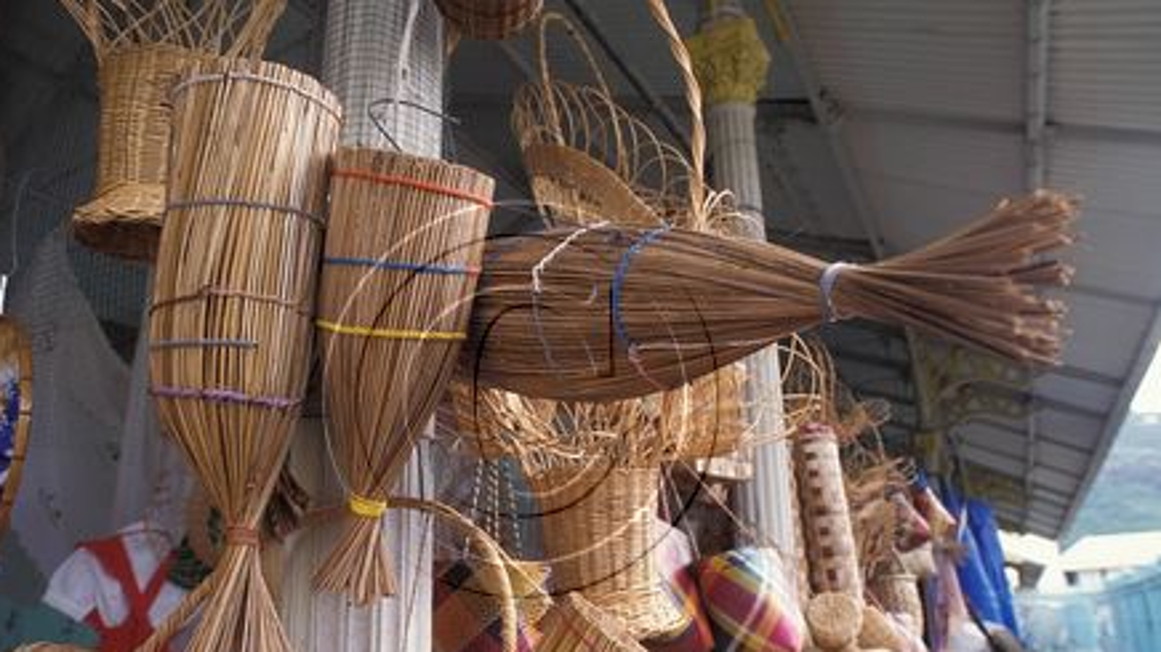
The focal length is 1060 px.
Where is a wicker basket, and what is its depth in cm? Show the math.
Position in the image: (608, 544)
Edge pixels: (565, 472), (661, 637)
Span in pixels = √((661 - 565)² + (637 - 472)²) = 191 px
Actual span ≈ 25.8 cm
Distance = focal length · actual span / span in pixels = 1060 · 25.8 / 191 = 143.2 cm
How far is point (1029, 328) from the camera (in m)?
0.85
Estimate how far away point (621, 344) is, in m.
0.97
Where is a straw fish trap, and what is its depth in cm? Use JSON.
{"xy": [240, 320], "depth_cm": 95.8}
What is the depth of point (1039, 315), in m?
0.85
